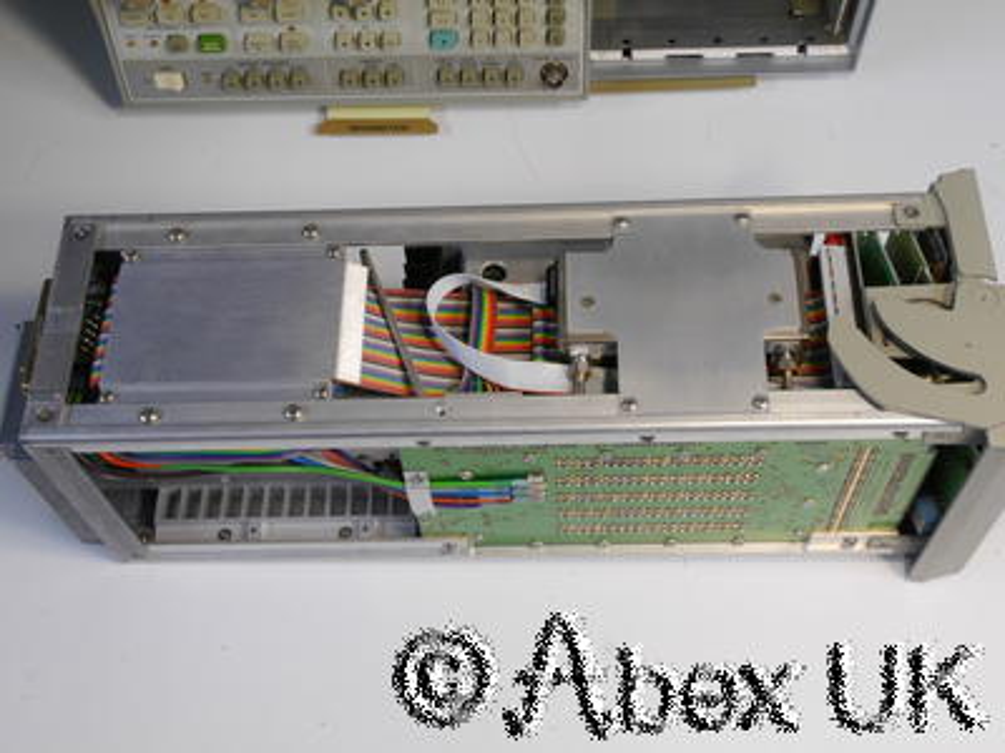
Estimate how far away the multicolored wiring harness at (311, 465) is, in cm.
52.0
